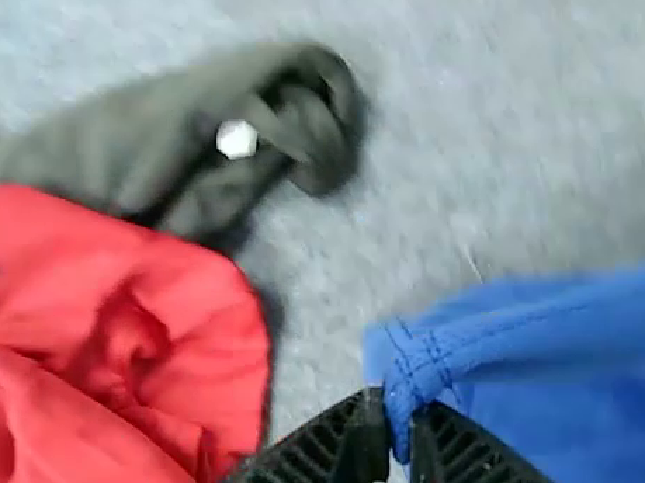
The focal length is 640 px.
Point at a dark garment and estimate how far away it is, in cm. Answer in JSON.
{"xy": [131, 153], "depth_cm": 31.8}
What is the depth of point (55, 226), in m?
0.310
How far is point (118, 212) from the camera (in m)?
0.321
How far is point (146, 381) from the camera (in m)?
0.316
